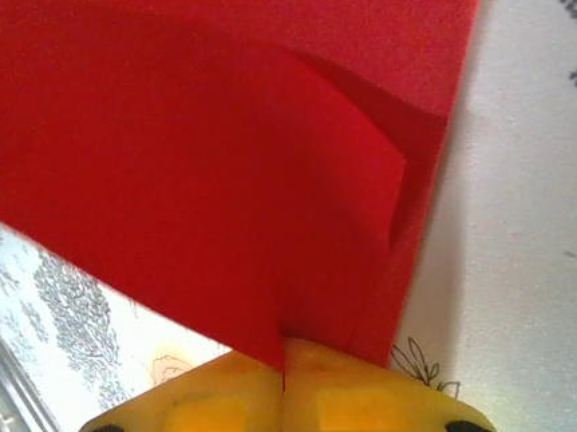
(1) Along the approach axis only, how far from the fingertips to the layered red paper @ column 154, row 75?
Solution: 15mm
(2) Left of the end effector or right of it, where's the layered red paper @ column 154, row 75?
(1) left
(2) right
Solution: (1) left
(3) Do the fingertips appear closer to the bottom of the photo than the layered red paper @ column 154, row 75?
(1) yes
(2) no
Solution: (1) yes
